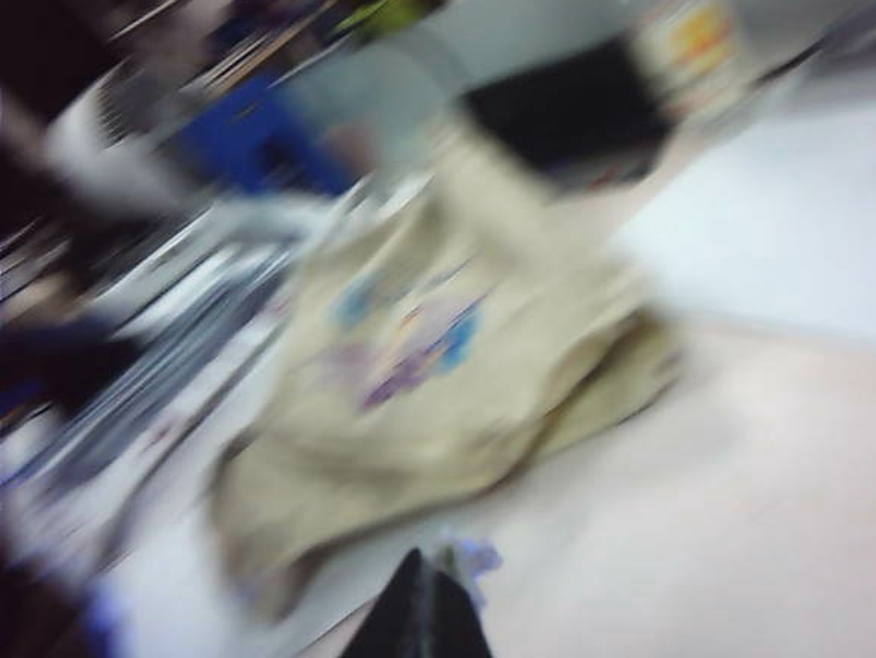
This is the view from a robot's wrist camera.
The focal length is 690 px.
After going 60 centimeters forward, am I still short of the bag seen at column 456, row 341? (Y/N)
N.
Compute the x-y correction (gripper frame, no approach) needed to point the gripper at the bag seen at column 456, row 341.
2.3 centimeters to the left, 19.2 centimeters down.
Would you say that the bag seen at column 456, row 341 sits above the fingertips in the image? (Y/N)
Y.
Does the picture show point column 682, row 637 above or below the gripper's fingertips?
Below.
